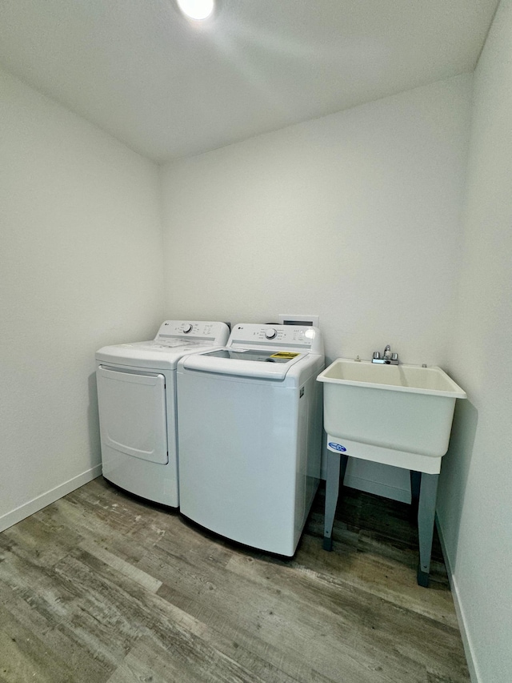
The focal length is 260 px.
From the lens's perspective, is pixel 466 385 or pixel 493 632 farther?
pixel 466 385

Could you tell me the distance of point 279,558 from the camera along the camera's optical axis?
1228 millimetres

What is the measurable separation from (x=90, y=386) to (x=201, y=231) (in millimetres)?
1380

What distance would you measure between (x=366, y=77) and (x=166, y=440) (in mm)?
2126

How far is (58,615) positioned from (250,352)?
1347 millimetres

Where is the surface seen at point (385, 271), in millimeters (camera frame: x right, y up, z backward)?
(754, 411, -1521)

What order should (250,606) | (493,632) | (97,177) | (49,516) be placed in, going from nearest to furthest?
(493,632), (250,606), (49,516), (97,177)

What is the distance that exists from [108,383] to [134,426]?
31 centimetres

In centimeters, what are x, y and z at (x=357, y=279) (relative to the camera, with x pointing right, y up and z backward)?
(62, 38, -159)

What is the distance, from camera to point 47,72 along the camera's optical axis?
4.25 ft

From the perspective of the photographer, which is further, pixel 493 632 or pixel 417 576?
pixel 417 576

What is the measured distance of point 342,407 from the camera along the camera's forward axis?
1122 mm

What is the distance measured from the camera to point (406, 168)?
142 centimetres

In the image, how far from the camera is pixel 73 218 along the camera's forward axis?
1.60m

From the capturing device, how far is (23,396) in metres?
1.42

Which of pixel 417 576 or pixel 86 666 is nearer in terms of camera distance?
pixel 86 666

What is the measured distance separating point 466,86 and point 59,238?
2.28 metres

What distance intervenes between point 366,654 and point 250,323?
5.11ft

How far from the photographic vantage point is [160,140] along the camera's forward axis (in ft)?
6.02

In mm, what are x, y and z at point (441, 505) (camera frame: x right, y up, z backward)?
(998, -884, -1404)

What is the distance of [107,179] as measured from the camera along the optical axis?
70.2 inches

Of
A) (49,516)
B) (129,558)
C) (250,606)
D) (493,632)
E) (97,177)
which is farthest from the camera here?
(97,177)

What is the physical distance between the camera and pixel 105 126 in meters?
1.71
